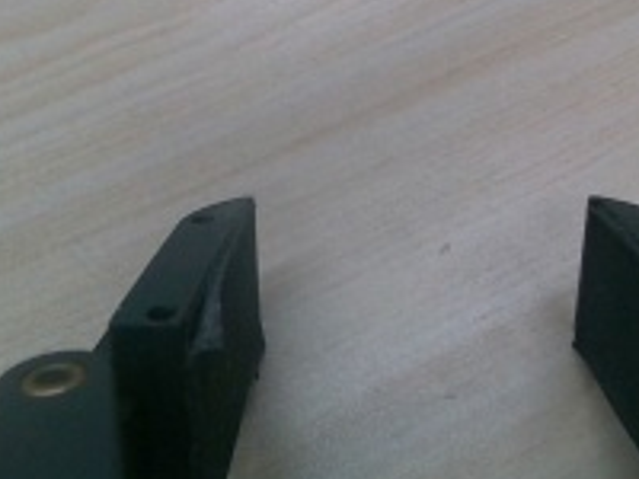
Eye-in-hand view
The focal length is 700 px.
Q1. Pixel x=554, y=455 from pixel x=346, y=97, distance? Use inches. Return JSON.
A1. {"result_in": 3.0}

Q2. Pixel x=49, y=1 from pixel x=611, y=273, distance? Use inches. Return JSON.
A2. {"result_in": 5.1}

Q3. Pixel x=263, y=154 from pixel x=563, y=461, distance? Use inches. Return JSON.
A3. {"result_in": 2.9}

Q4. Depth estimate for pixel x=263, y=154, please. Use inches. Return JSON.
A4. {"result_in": 5.2}

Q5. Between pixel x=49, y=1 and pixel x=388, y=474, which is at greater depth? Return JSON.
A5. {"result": "pixel x=49, y=1"}

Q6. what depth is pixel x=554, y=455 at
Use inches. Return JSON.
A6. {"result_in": 4.1}

